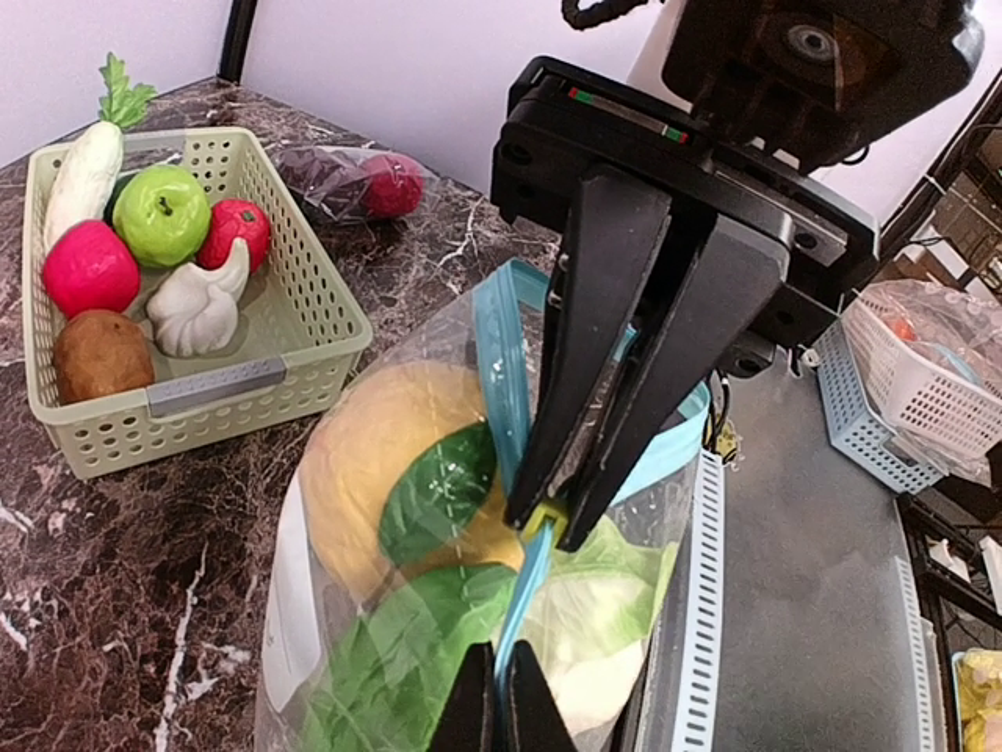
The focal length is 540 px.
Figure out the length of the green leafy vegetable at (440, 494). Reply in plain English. around 1.5 inches
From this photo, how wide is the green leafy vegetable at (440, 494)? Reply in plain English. My estimate is 0.7 inches.
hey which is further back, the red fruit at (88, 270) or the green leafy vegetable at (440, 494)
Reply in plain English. The red fruit, it's more distant.
